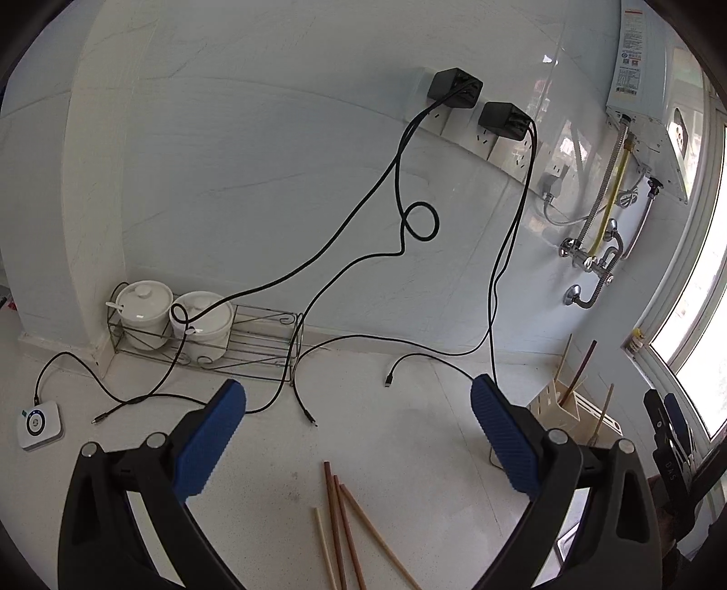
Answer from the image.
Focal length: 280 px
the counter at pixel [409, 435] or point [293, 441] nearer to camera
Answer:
From the camera's viewpoint, the closer of the counter at pixel [409, 435] and point [293, 441] is point [293, 441].
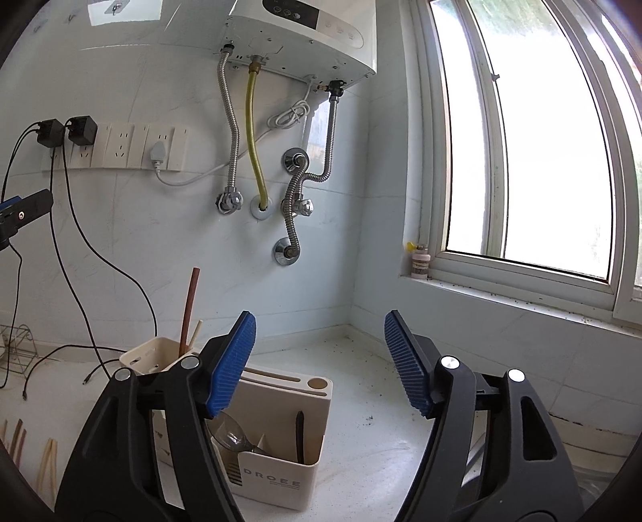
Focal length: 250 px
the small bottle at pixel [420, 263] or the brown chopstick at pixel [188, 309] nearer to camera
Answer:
From the camera's viewpoint, the closer of the small bottle at pixel [420, 263] and the brown chopstick at pixel [188, 309] is the brown chopstick.
